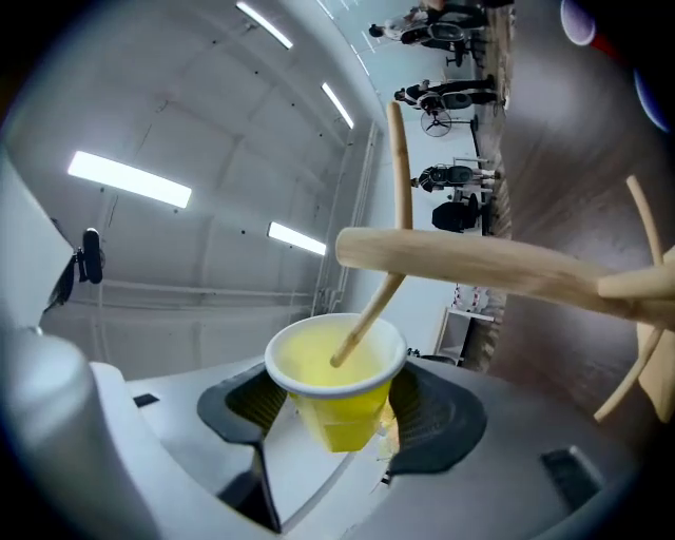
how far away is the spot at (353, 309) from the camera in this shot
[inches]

144.7

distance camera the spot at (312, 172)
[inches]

130.5

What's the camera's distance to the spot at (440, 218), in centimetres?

264.1

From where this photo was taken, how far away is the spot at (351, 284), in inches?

148.4

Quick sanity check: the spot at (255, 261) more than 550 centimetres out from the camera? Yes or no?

no

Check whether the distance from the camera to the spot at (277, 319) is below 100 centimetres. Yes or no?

no

